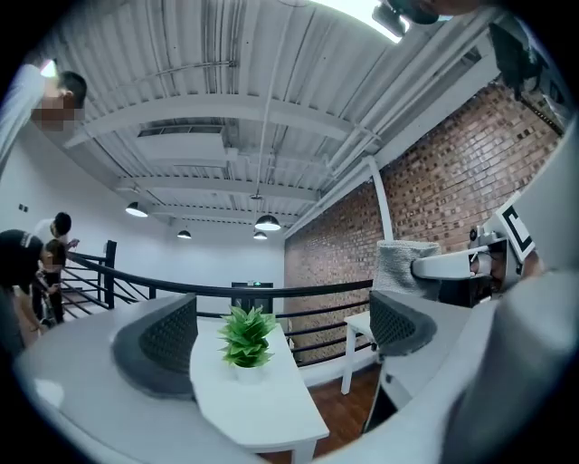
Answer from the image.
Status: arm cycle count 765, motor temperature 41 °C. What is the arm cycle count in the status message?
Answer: The arm cycle count is 765.
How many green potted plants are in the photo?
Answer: There is one green potted plant.
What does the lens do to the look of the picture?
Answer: Strong fisheye distortion with dark corners.
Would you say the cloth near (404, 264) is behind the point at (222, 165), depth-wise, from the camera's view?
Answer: No.
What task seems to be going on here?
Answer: A robot arm on the right seems to be holding or moving a grey cloth-like item.
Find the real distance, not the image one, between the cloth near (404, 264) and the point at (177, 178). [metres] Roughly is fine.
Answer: Straight line: 3.8 m.
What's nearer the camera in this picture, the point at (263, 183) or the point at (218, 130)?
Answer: The point at (218, 130), by the look of it.
